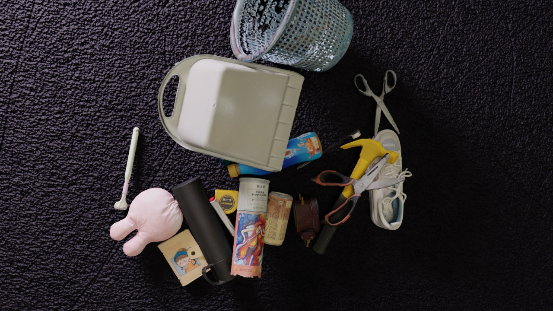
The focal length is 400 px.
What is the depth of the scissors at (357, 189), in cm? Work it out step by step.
Edges: (329, 225), (400, 175)
Physical span across the view ≈ 19.9 cm
Span in pixels = √((400 − 329)² + (225 − 175)²) = 87 px
Distance from the camera = focal length × physical span ÷ span in pixels = 400 × 19.9 ÷ 87 = 91.5 cm
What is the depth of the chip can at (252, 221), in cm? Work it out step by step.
Edges: (255, 178), (245, 277)
Physical span across the view ≈ 22.4 cm
Span in pixels = √((255 − 245)² + (277 − 178)²) = 100 px
Distance from the camera = focal length × physical span ÷ span in pixels = 400 × 22.4 ÷ 100 = 89.6 cm
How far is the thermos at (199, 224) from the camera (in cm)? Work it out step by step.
Edges: (187, 180), (224, 283)
Physical span across the view ≈ 24.9 cm
Span in pixels = √((224 − 187)² + (283 − 180)²) = 109 px
Distance from the camera = focal length × physical span ÷ span in pixels = 400 × 24.9 ÷ 109 = 91.4 cm
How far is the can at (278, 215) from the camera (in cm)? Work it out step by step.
Edges: (281, 192), (273, 245)
Physical span across the view ≈ 12.5 cm
Span in pixels = √((281 − 273)² + (245 − 192)²) = 54 px
Distance from the camera = focal length × physical span ÷ span in pixels = 400 × 12.5 ÷ 54 = 92.6 cm
